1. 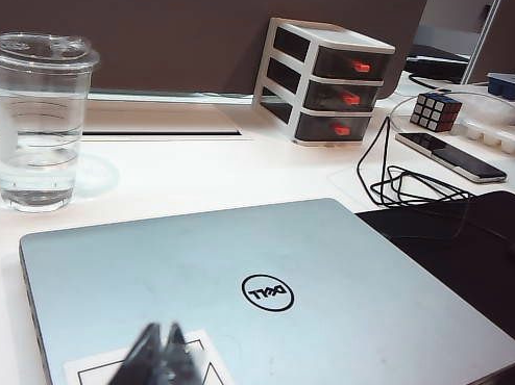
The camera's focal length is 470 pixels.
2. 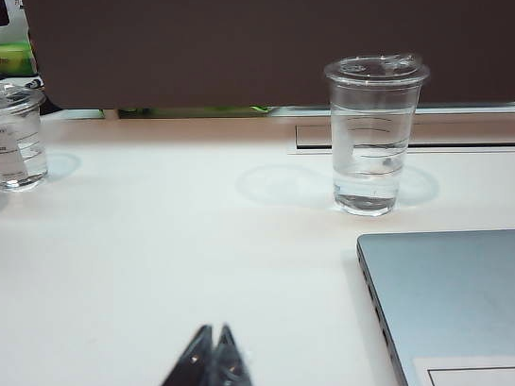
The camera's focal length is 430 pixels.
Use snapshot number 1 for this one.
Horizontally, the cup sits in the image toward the left.
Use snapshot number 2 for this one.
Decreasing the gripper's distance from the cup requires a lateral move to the right.
